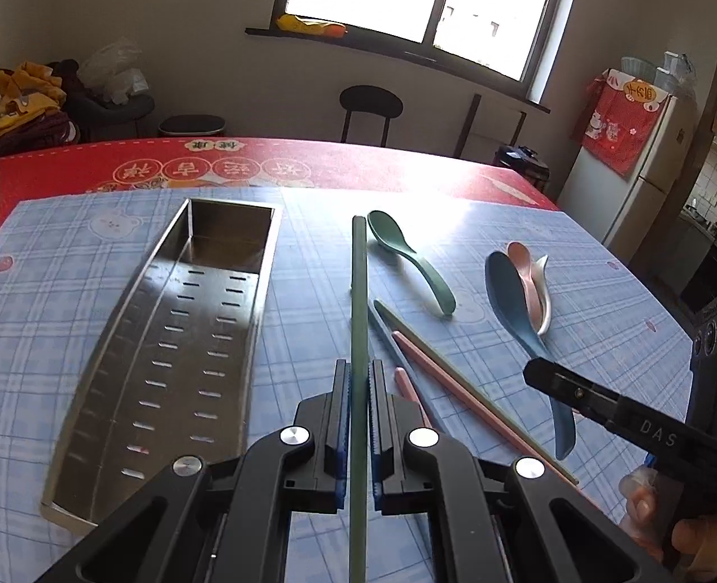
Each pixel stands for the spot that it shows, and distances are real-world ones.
Please determine how far apart pixel column 75, row 405 and pixel column 585, row 216 are. Reply in plain English.

Somewhere around 211.2 centimeters.

Check if pixel column 434, row 88 is closer to camera than the red tablecloth at column 360, row 164.

No.

Depth reading at pixel column 640, row 242? Reply in plain English.

Somewhere near 155.1 centimeters.

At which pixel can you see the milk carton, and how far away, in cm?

No milk carton in view, so I can't say.

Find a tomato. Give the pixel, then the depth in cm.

I can't find the tomato in this picture.

